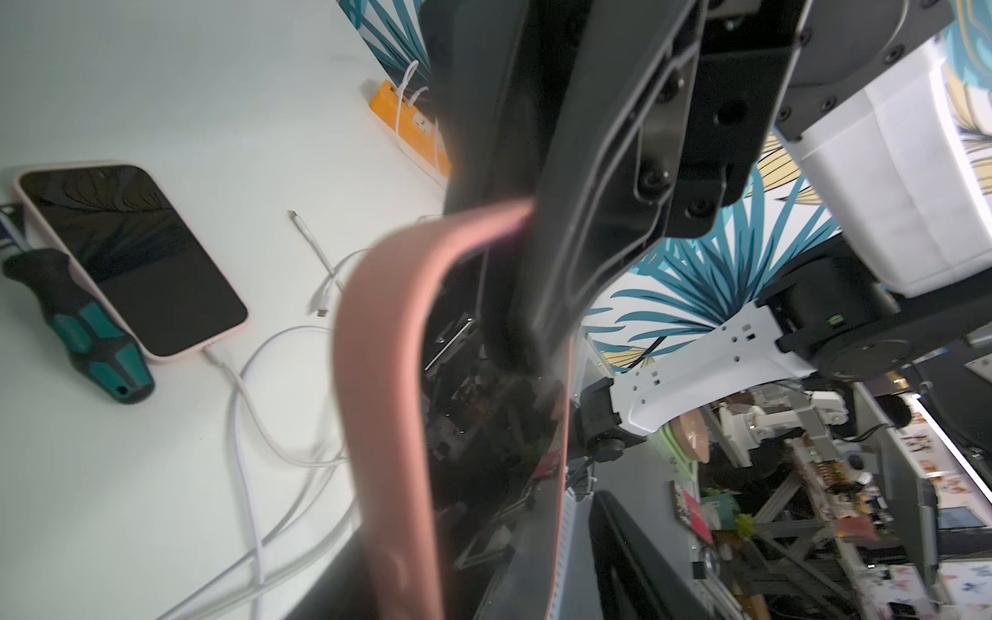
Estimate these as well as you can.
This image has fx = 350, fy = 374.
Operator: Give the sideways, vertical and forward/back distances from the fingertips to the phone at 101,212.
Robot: Left 29.2 cm, up 3.2 cm and forward 19.8 cm
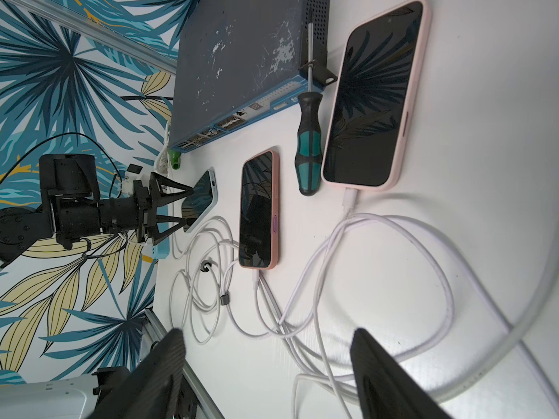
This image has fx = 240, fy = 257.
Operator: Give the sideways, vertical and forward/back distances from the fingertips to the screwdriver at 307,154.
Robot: Right 4.1 cm, up 2.3 cm and forward 18.0 cm
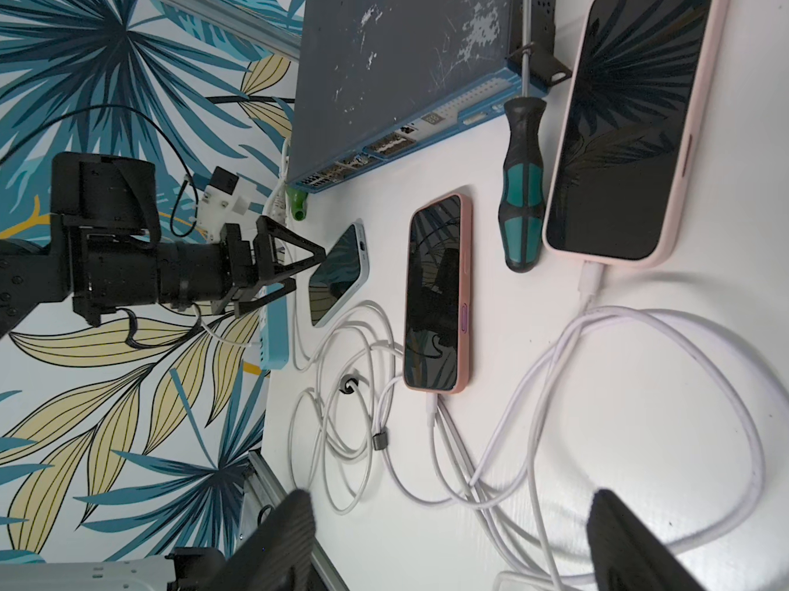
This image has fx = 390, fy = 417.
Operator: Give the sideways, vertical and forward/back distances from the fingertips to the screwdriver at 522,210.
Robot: Right 4.3 cm, up 1.8 cm and forward 17.4 cm
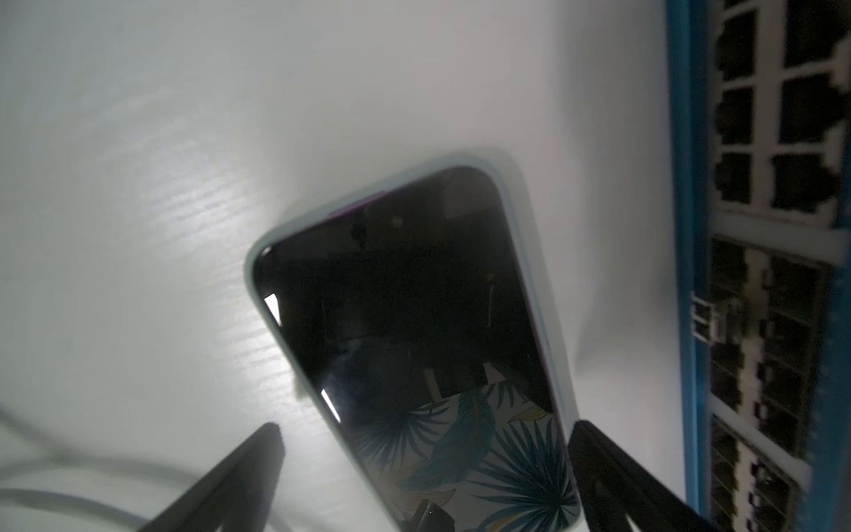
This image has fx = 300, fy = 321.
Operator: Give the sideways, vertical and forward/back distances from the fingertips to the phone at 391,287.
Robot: Left 1.0 cm, up 4.1 cm and forward 1.6 cm
